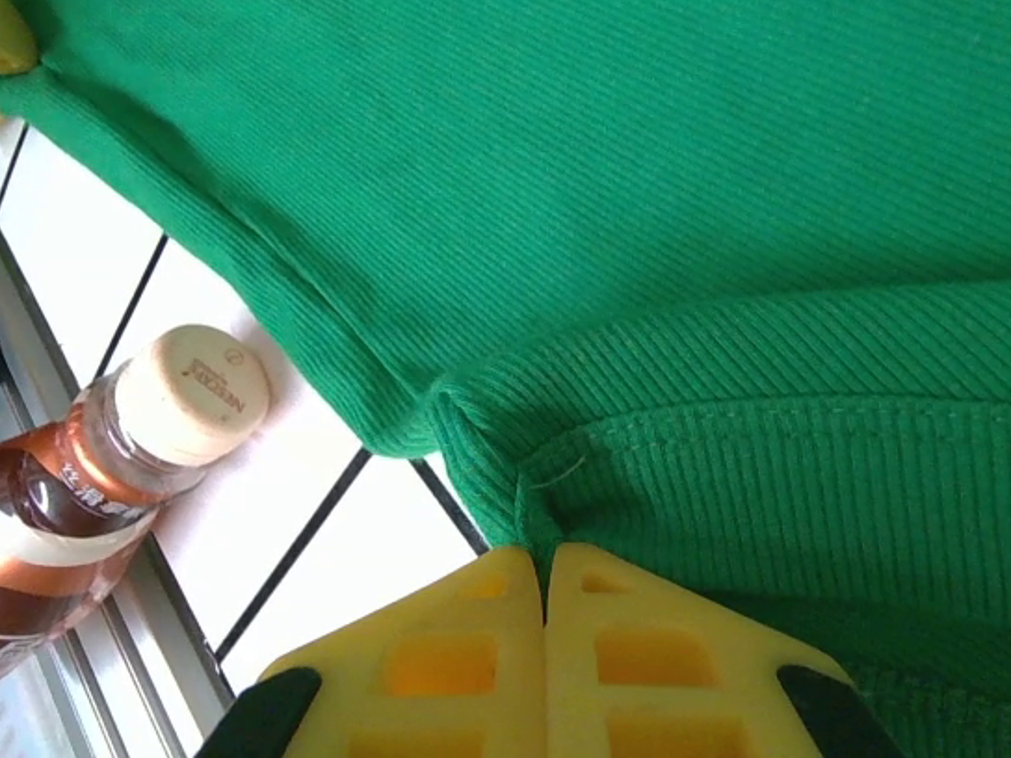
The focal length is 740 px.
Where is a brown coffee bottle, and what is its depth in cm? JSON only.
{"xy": [41, 517], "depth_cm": 17.8}
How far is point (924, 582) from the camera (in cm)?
9.6
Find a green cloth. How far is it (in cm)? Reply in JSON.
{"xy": [682, 196], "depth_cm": 12.8}
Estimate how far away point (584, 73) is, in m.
0.139
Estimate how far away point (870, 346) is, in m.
0.100
